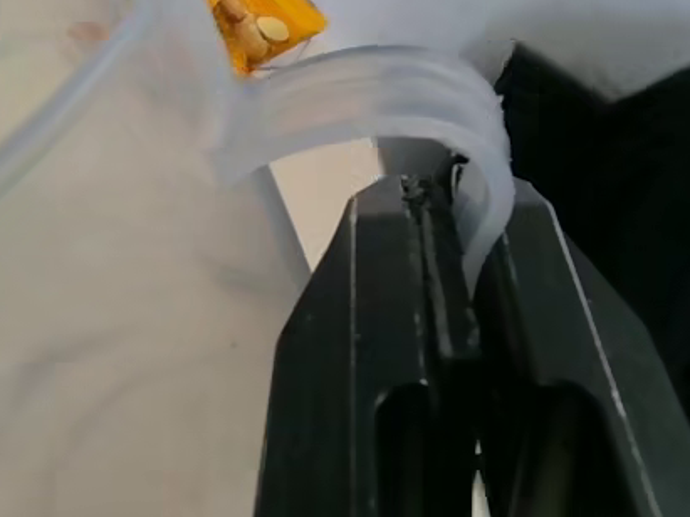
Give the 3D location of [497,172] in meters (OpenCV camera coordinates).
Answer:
(0.016, -0.009, 0.068)

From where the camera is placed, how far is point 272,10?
1.611 feet

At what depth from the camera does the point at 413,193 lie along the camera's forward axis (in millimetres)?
76

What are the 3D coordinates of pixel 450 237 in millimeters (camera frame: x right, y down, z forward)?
(11, -2, 71)

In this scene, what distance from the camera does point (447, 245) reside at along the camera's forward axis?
0.230ft

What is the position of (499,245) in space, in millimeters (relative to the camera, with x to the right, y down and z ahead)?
(16, -1, 68)

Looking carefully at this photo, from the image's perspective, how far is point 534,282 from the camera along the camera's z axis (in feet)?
0.210

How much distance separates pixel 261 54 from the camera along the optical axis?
1.589 feet

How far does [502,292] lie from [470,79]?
2.6 cm

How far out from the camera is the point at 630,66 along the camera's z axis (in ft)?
2.606

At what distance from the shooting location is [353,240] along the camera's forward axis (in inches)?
2.72

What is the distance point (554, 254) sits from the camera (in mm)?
67

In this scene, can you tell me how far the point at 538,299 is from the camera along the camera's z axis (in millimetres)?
63
